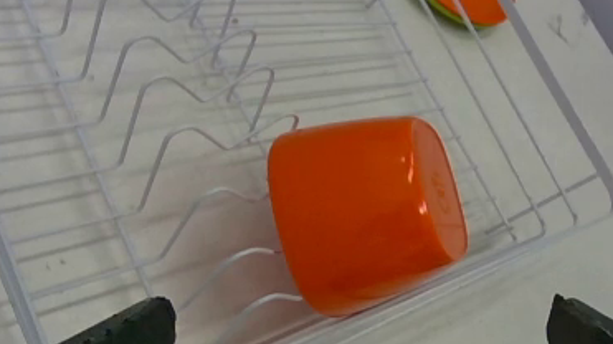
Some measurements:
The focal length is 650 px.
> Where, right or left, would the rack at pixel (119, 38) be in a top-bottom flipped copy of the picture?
left
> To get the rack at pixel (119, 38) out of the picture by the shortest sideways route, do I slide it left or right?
left
